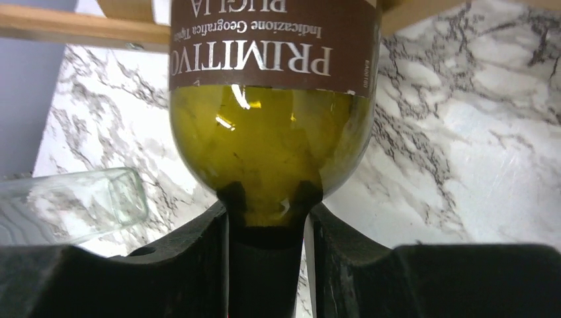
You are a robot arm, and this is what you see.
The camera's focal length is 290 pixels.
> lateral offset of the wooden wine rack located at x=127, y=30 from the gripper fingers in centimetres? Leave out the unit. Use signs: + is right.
-6.3
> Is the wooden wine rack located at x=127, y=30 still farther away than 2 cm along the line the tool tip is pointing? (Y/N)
Y
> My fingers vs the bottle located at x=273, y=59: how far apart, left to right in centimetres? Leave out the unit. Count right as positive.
+0.3
